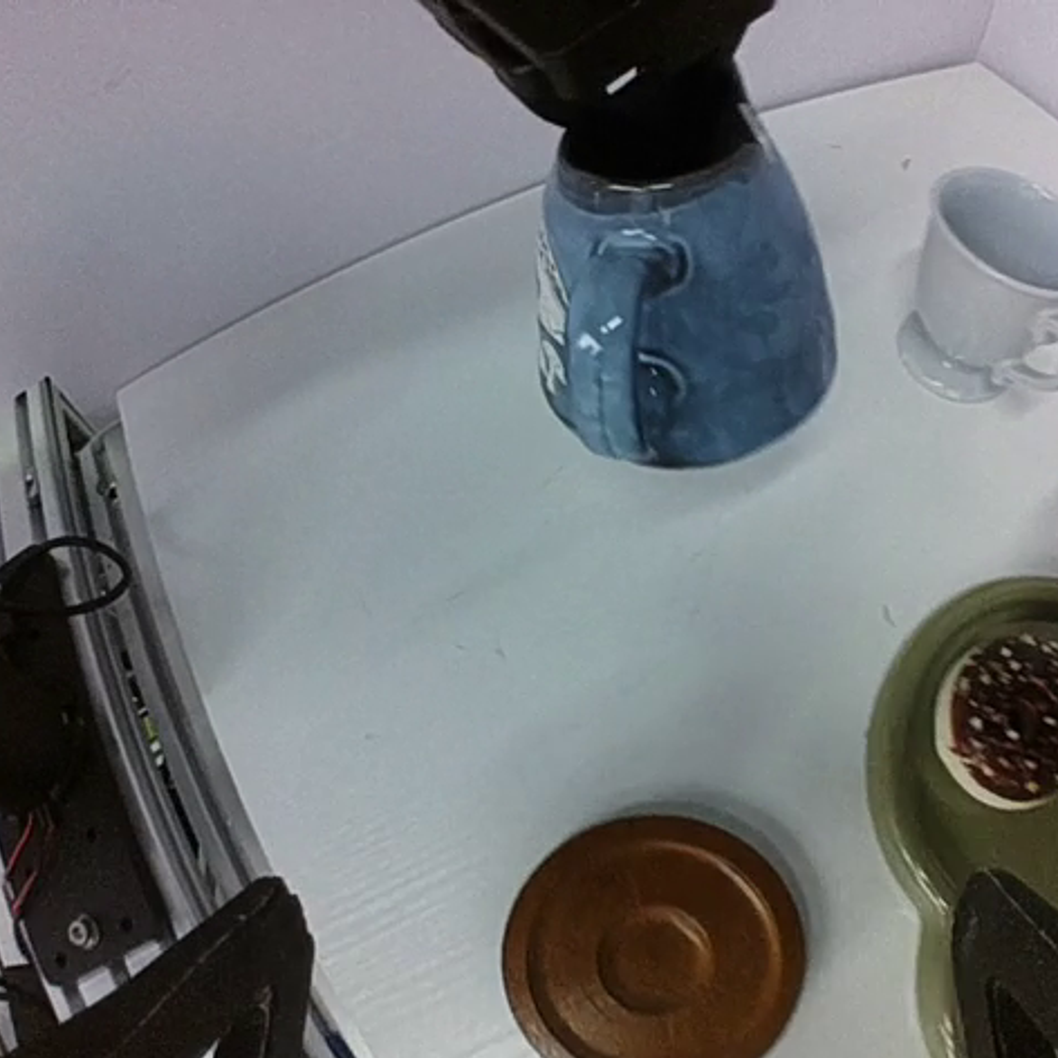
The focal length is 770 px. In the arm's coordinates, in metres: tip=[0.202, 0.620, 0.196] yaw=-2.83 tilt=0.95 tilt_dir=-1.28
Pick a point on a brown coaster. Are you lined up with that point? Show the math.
Brown coaster: pixel (655, 951)
Spot straight below the gripper: (621, 923)
Offset right in the image ~ 0.012 m
Offset up in the image ~ -0.011 m
Image right, in the arm's axes = (cos(yaw), sin(yaw)) = (cos(-2.83), sin(-2.83)) = (-0.952, -0.307)
Image up, in the arm's axes = (-sin(yaw), cos(yaw)) = (0.307, -0.952)
Move = offset right * image right + offset up * image up = 0.012 * (-0.952, -0.307) + (-0.011) * (0.307, -0.952) = (-0.015, 0.007) m
Goal = tip + move = (0.202, 0.620) + (-0.015, 0.007) = (0.187, 0.627) m
Distance to move = sqrt((-0.015)**2 + 0.007**2) = 0.017 m
Lined up (within 0.02 m)? 0.017 < 0.02, so yes
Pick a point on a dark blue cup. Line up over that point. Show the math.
Dark blue cup: pixel (684, 308)
Spot straight below the gripper: (621, 923)
Offset right in the image ~ 0.015 m
Offset up in the image ~ 0.138 m
Image right, in the arm's axes = (cos(yaw), sin(yaw)) = (cos(-2.83), sin(-2.83)) = (-0.952, -0.307)
Image up, in the arm's axes = (-sin(yaw), cos(yaw)) = (0.307, -0.952)
Move = offset right * image right + offset up * image up = 0.015 * (-0.952, -0.307) + 0.138 * (0.307, -0.952) = (0.028, -0.136) m
Goal = tip + move = (0.202, 0.620) + (0.028, -0.136) = (0.230, 0.484) m
Distance to move = sqrt(0.028**2 + (-0.136)**2) = 0.139 m
Lined up to begin with (within 0.02 m)? 0.139 >= 0.02, so no
